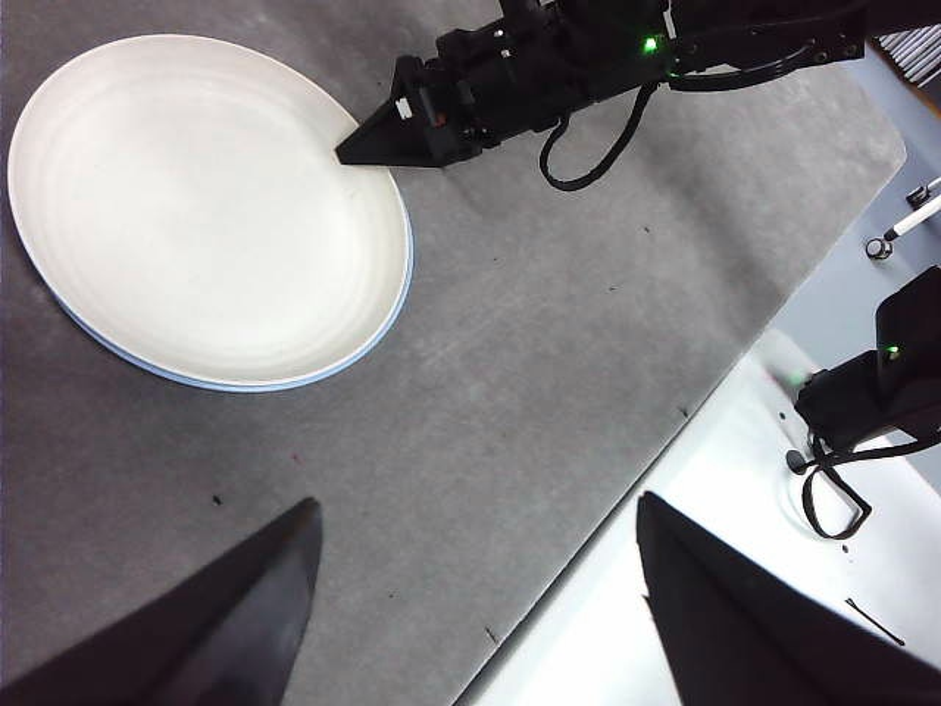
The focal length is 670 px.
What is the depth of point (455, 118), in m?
0.398
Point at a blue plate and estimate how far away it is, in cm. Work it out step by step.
Pixel: (385, 328)
Endpoints: (94, 48), (320, 379)
Apparent span = √((320 − 94)² + (379 − 48)²) = 401 px
Actual span ≈ 21.9 cm
Distance = focal length × actual span ÷ apparent span = 670 × 21.9 ÷ 401 = 36.6 cm
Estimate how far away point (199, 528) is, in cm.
32.3
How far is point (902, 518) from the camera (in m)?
0.551
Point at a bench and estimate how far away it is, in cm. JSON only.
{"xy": [559, 339], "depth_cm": 47.5}
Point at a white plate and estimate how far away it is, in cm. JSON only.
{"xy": [208, 206], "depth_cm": 38.9}
